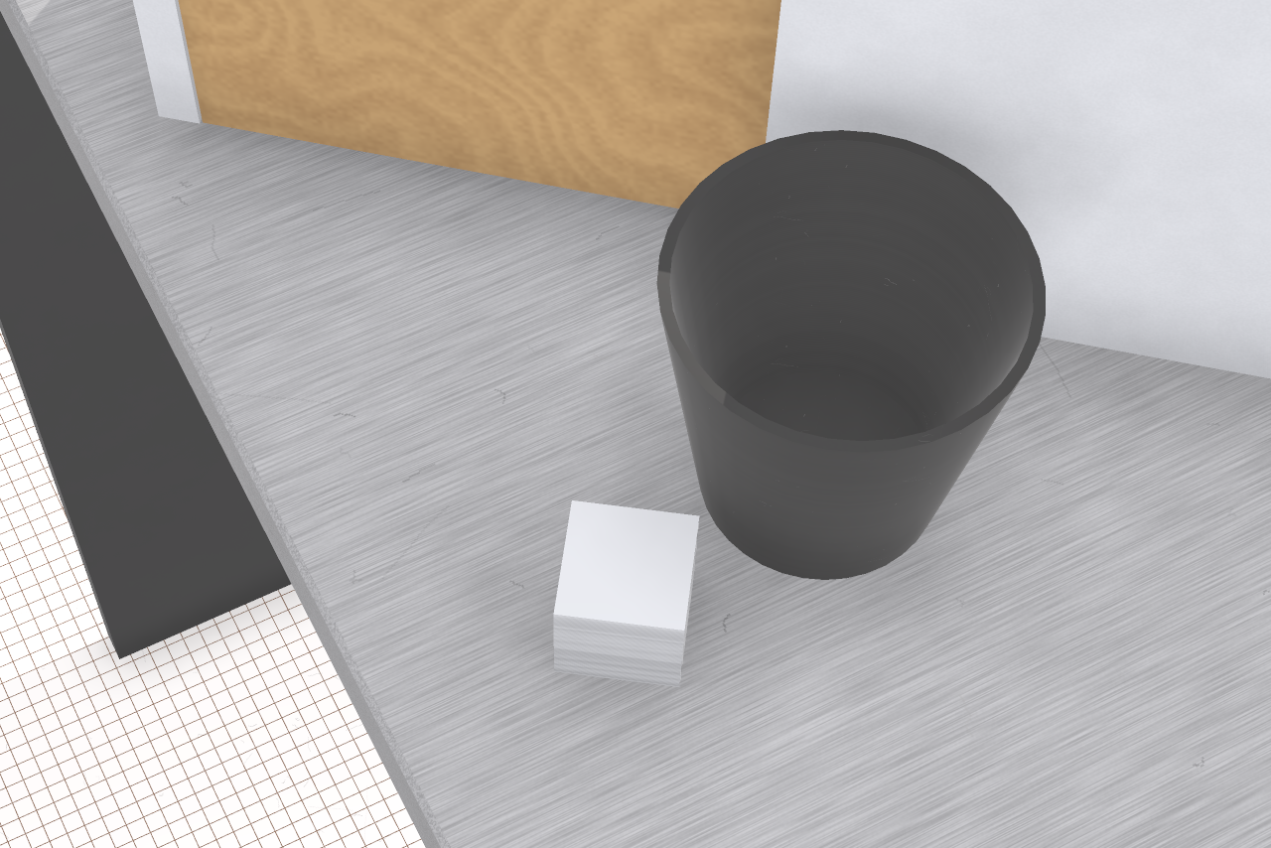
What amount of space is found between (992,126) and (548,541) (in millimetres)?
155

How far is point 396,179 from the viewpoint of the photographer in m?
0.707

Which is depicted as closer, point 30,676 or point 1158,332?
point 1158,332

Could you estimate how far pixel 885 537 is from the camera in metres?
0.620

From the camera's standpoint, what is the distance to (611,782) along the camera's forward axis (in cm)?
61.3

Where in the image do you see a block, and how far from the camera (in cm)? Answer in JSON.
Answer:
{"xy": [625, 593], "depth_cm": 60.4}

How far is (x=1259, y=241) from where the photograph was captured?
63.0cm

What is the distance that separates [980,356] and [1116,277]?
5.7 cm

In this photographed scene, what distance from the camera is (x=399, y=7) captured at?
0.644 m

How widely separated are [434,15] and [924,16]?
134mm

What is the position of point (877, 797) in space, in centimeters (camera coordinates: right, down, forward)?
(5.9, 9.2, 61.2)

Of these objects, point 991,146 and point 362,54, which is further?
point 362,54

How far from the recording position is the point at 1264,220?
0.622 metres

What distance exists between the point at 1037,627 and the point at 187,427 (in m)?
0.921

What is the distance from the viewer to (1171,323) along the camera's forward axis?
667 mm

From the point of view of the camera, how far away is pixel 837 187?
2.031 ft

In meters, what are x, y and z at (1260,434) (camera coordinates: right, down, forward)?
(0.168, 0.003, 0.669)

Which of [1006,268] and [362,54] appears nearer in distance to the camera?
[1006,268]
